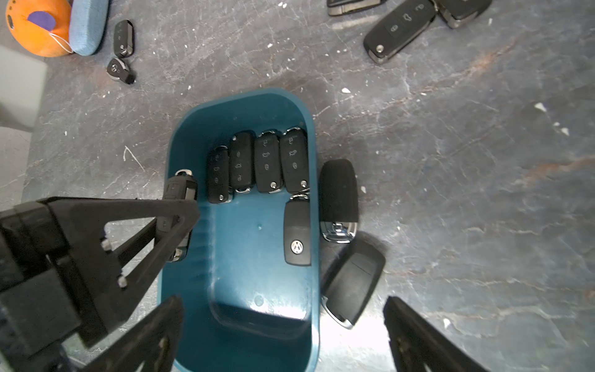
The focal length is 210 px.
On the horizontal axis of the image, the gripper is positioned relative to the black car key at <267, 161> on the right.
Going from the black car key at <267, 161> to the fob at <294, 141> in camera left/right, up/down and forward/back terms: 0.030m right, 0.020m up and 0.008m back.
